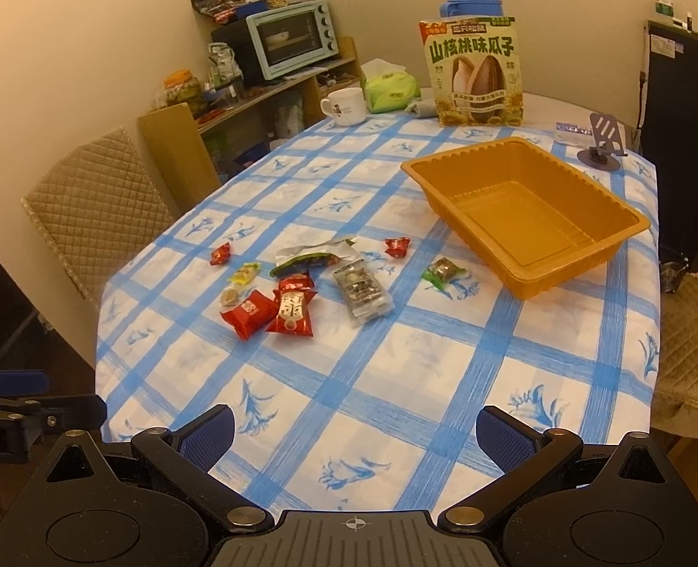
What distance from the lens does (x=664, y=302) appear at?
0.67 metres

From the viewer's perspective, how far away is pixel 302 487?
27.7 centimetres

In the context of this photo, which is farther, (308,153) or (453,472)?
(308,153)

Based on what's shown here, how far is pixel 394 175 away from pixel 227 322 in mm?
381

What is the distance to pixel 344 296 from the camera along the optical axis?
0.41 meters

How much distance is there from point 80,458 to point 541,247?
48.0 centimetres

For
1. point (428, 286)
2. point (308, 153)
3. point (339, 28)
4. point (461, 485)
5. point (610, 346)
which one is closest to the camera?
point (461, 485)

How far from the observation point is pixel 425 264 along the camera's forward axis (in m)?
0.44

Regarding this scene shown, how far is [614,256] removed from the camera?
386 millimetres

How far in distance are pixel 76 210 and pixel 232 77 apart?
0.79 m

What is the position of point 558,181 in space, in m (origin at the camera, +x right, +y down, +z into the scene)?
(0.293, -0.151, 0.456)

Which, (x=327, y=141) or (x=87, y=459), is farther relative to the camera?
(x=327, y=141)

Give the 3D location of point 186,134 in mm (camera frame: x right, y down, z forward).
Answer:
(-538, -506, 1094)

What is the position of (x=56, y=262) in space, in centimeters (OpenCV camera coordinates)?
(-109.5, -11.0, 108.4)

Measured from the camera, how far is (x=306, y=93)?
56.82 inches

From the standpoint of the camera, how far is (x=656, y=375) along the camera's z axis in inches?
10.95

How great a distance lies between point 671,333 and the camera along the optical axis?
0.61m

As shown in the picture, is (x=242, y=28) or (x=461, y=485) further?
(x=242, y=28)

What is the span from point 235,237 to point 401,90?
0.60m

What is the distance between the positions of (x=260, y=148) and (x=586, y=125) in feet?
4.06

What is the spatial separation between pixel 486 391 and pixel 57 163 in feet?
4.21

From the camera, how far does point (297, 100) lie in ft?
4.83

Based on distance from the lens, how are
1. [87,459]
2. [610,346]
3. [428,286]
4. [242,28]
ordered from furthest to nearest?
[242,28], [428,286], [610,346], [87,459]
